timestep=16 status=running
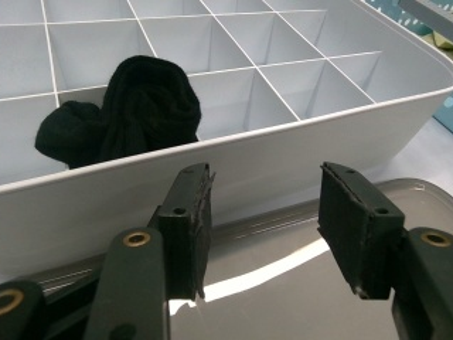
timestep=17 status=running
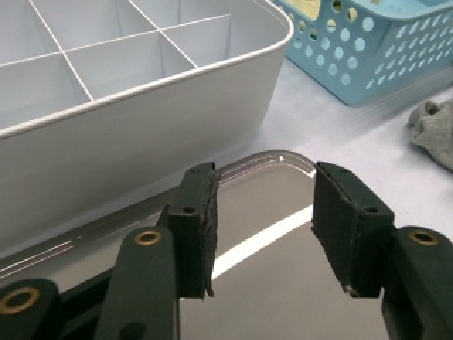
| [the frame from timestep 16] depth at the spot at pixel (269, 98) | 0.199 m |
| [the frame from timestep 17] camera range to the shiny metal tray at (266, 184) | 0.200 m |
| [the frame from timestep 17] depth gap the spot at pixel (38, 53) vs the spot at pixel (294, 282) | 0.079 m |
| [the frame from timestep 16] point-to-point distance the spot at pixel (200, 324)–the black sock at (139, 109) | 0.111 m |
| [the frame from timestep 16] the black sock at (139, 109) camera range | 0.155 m |
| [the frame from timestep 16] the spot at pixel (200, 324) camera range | 0.151 m |
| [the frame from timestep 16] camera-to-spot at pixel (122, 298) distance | 0.053 m |
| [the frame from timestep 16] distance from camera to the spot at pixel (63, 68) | 0.233 m |
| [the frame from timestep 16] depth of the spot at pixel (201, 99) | 0.208 m |
